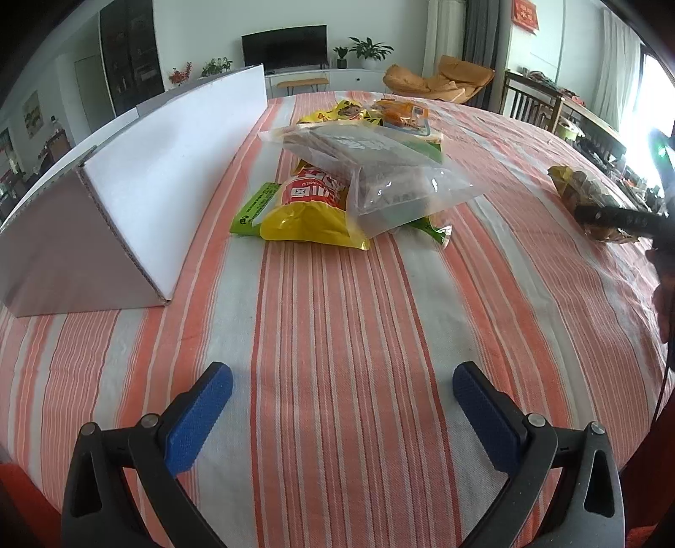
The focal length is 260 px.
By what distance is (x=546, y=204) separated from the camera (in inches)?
8.49

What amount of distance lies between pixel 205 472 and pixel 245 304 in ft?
0.303

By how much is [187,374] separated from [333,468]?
86 mm

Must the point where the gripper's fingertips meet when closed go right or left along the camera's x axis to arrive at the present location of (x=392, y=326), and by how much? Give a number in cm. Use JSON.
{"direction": "right", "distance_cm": 2.6}

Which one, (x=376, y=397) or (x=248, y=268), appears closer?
(x=376, y=397)

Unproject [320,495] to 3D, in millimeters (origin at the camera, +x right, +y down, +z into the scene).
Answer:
(-9, 85, 82)

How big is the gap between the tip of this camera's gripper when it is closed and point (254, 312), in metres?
0.052

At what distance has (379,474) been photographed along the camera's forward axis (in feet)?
0.286

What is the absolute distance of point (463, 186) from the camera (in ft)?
0.483

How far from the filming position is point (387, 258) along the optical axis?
15.8 centimetres

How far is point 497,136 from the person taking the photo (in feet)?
1.120

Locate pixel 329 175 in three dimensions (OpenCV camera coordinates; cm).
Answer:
(-0.8, -7.4, 15.8)

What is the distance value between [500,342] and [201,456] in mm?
163

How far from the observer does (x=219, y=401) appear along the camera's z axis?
0.093 m

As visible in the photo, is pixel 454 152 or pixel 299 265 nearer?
pixel 299 265

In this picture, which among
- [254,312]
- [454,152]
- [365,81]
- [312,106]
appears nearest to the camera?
[254,312]

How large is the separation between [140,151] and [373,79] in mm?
2591

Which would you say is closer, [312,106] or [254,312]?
[254,312]

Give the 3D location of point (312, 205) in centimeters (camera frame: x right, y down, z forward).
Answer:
(-1.7, -4.9, 14.5)

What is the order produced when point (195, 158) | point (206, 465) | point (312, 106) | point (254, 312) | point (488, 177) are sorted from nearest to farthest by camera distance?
point (206, 465) → point (254, 312) → point (195, 158) → point (488, 177) → point (312, 106)

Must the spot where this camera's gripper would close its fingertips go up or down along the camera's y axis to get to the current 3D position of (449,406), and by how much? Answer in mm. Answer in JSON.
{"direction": "down", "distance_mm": 20}

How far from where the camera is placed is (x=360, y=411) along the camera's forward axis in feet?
0.343

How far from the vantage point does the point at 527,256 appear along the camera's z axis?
0.162 metres

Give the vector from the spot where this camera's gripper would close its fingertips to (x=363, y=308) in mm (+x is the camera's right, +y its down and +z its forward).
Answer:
(12, -24, 6)

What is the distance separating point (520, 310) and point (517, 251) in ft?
0.190

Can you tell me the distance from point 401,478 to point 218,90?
331 mm

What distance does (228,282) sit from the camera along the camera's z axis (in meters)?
0.148
